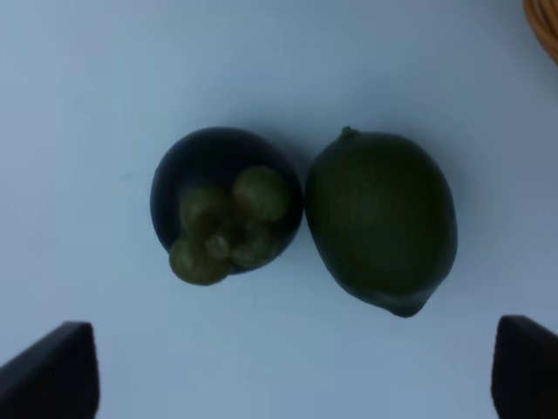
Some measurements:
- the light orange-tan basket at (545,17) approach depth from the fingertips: 8.4 cm
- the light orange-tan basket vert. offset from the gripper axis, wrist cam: up by 6.5 cm
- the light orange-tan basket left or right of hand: right
